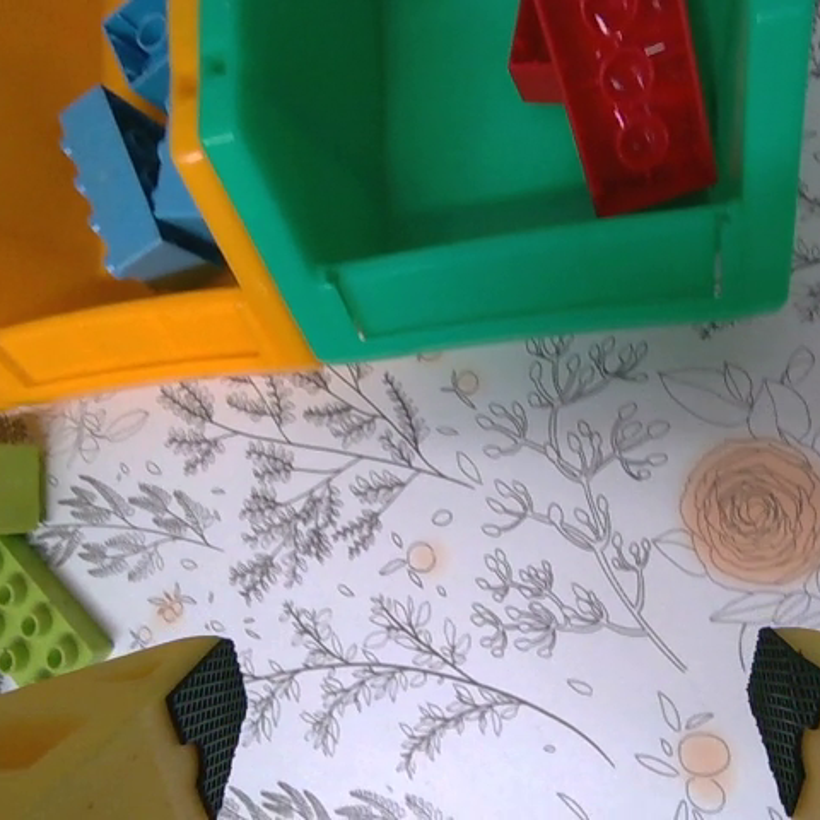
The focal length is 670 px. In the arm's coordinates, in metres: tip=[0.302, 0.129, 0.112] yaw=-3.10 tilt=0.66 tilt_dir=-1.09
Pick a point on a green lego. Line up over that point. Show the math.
Green lego: at (17, 607)
Spot straight below the gripper: (603, 585)
Error right in the picture ≈ -0.207 m
Error up in the picture ≈ -0.009 m
Picture right, in the arm's axes = (cos(yaw), sin(yaw)) = (cos(-3.10), sin(-3.10)) = (-0.999, -0.042)
Picture up, in the arm's axes = (-sin(yaw), cos(yaw)) = (0.042, -0.999)
Move = error right * picture right + error up * picture up = -0.207 * (-0.999, -0.042) + (-0.009) * (0.042, -0.999) = (0.206, 0.018) m
Goal = tip + move = (0.302, 0.129) + (0.206, 0.018) = (0.508, 0.147) m
Length of the move = sqrt(0.206^2 + 0.018^2) = 0.207 m
Already lined up (within 0.02 m)? 0.207 >= 0.02, so no
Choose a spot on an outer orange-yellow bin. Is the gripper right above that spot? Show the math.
Outer orange-yellow bin: at (36, 325)
Spot straight below the gripper: (603, 585)
Error right in the picture ≈ -0.160 m
Error up in the picture ≈ 0.080 m
Picture right, in the arm's axes = (cos(yaw), sin(yaw)) = (cos(-3.10), sin(-3.10)) = (-0.999, -0.042)
Picture up, in the arm's axes = (-sin(yaw), cos(yaw)) = (0.042, -0.999)
Move = error right * picture right + error up * picture up = -0.160 * (-0.999, -0.042) + 0.080 * (0.042, -0.999) = (0.163, -0.073) m
Goal = tip + move = (0.302, 0.129) + (0.163, -0.073) = (0.465, 0.056) m
Length of the move = sqrt(0.163^2 + (-0.073)^2) = 0.179 m
Lined up (within 0.02 m)? 0.179 >= 0.02, so no
